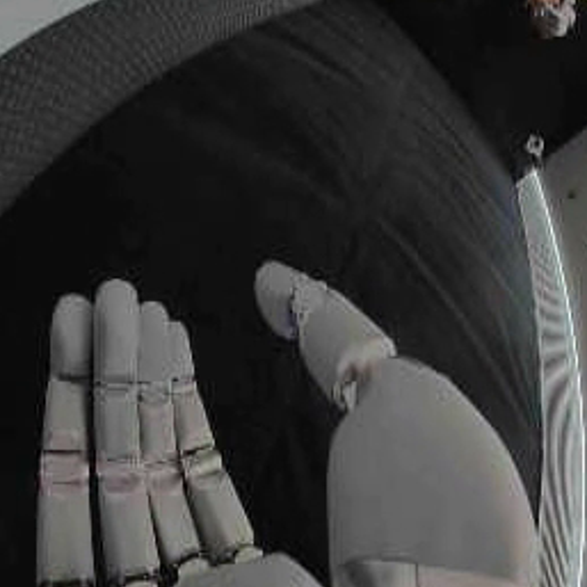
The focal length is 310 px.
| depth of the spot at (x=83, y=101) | 214 mm |
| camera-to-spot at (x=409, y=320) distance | 1010 mm |
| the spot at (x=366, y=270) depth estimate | 952 mm |
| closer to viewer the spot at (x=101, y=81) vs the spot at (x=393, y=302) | the spot at (x=101, y=81) |
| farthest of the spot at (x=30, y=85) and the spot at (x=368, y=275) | the spot at (x=368, y=275) |
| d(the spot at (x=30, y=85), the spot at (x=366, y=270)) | 895 mm |
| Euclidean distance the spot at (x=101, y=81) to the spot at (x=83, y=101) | 22 mm |
